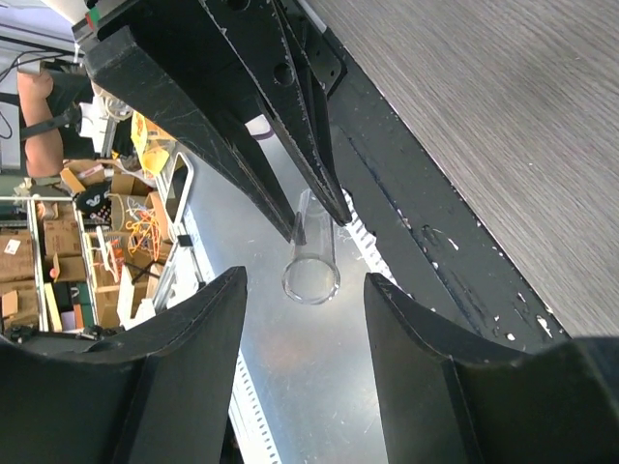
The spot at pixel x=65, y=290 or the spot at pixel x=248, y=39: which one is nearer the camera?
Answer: the spot at pixel x=248, y=39
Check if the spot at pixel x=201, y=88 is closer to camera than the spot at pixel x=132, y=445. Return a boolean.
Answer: false
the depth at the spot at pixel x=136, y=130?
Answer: 83.9 cm
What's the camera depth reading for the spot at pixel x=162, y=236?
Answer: 295.0 cm
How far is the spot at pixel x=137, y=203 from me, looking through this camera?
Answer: 332.2 cm
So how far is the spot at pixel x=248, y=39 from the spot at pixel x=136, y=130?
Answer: 80.7 cm
